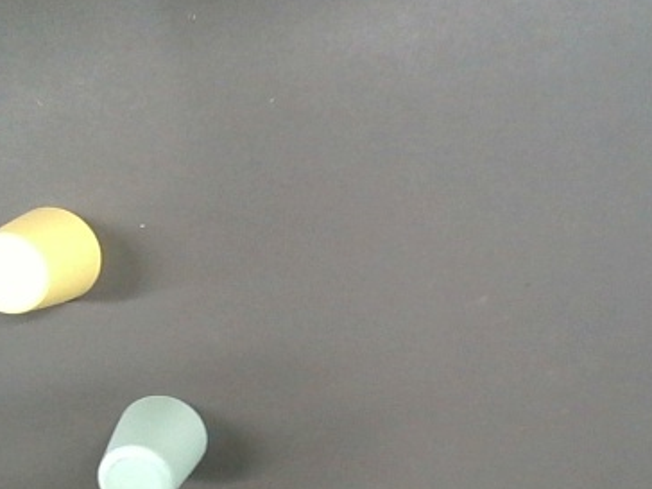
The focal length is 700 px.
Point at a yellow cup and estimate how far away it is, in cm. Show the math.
Pixel: (38, 262)
Opposite edges: (12, 220), (54, 303)
Apparent size = √((54 − 12)² + (303 − 220)²) = 93 px
True size ≈ 6.6 cm
Distance = focal length × true size ÷ apparent size = 700 × 6.6 ÷ 93 = 49.7 cm
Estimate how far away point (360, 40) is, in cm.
50.6
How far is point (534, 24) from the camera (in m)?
0.503
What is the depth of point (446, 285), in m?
0.559
